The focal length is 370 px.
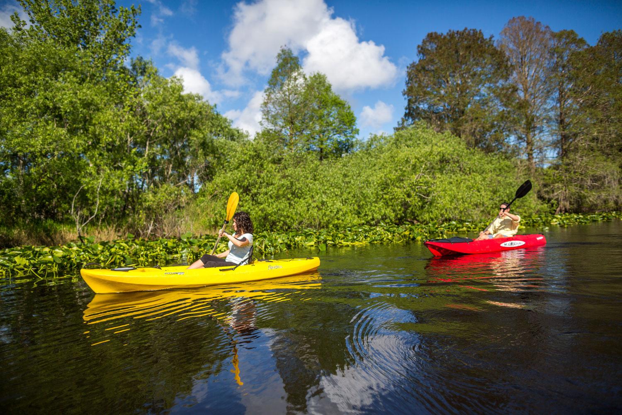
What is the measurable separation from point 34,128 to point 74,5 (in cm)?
898

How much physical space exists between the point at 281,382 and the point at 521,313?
2.59 meters

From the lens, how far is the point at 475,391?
2322mm

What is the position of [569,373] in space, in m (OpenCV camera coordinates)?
(1.71, 1.10, 2.46)

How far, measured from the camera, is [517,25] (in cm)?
2312

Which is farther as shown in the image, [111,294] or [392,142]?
[392,142]

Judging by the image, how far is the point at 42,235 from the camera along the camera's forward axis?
12383mm

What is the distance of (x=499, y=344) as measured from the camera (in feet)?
9.78

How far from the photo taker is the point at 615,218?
60.4 ft

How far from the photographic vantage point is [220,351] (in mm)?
3199

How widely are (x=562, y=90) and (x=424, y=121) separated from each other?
7989mm

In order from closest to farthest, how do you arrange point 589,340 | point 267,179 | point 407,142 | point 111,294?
point 589,340, point 111,294, point 267,179, point 407,142

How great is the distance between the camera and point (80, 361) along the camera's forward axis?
10.1 feet

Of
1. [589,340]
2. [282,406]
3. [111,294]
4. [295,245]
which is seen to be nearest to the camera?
[282,406]

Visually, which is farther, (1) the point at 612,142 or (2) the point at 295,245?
(1) the point at 612,142

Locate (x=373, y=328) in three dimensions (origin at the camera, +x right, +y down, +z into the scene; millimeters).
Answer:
(601, 1159, 3580)

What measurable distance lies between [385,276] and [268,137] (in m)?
19.0

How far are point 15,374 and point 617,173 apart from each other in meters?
26.4

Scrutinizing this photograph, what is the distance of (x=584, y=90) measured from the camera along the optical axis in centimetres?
2184

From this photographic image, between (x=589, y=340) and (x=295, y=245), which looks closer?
(x=589, y=340)

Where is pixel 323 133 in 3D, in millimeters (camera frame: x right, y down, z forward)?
(965, -5617, 28391)

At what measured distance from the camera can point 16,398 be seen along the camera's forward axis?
250cm

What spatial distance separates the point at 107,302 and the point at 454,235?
437 inches
